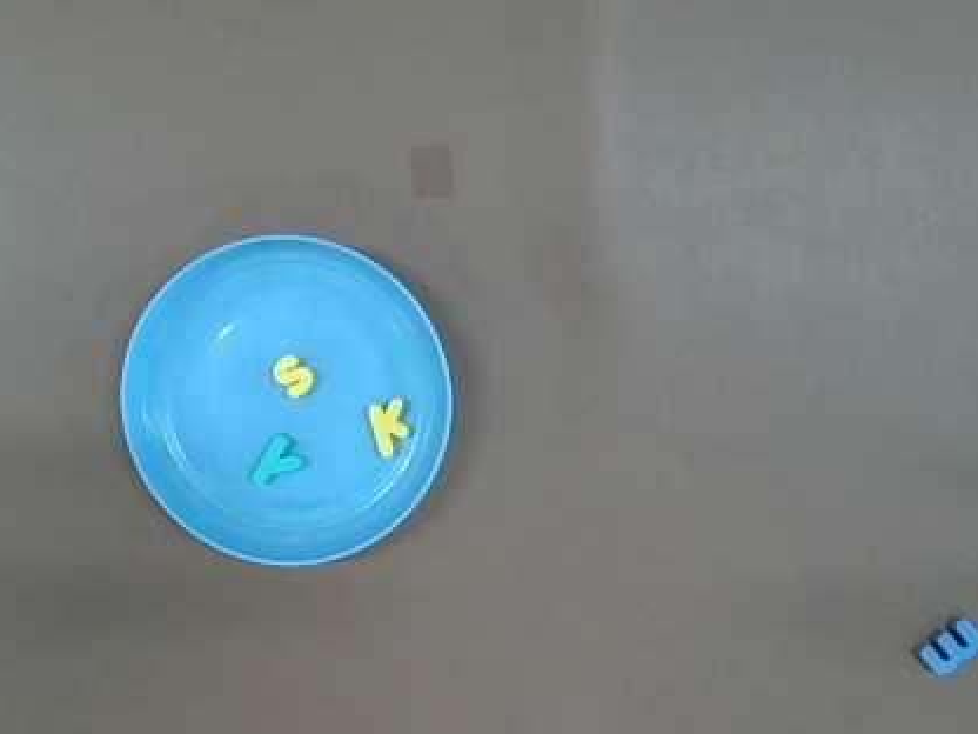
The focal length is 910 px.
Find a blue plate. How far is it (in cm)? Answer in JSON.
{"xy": [285, 372], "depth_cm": 55.4}
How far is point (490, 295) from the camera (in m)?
0.552
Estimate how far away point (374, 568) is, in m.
0.580
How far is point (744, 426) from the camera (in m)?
0.560
